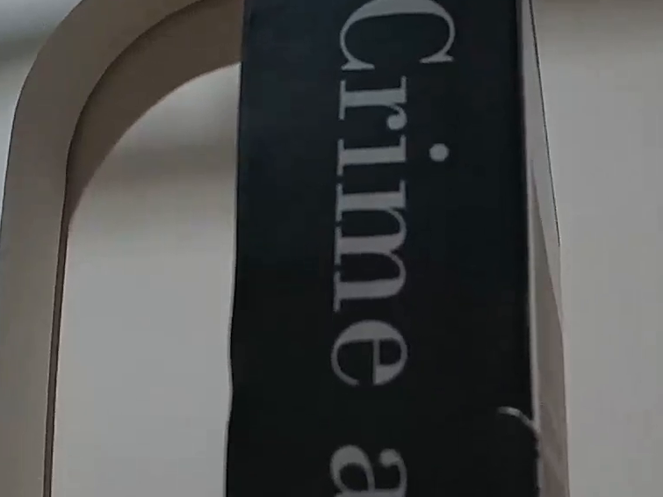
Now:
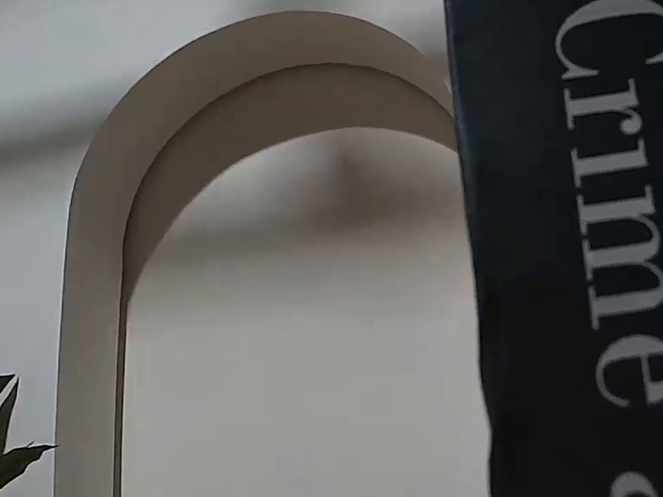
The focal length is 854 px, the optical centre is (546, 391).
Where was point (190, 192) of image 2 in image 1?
[139, 109]
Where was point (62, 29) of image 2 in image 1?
out of view
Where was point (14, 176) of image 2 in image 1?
out of view
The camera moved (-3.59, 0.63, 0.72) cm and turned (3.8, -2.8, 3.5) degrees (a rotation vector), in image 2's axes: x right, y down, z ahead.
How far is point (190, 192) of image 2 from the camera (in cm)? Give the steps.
Same point in image 1: (139, 109)
Lens distortion: too large to triangulate
Depth ≈ 180.1 cm
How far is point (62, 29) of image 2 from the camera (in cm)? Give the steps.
Same point in image 1: out of view, so can't triangulate
Depth ≈ 172.1 cm
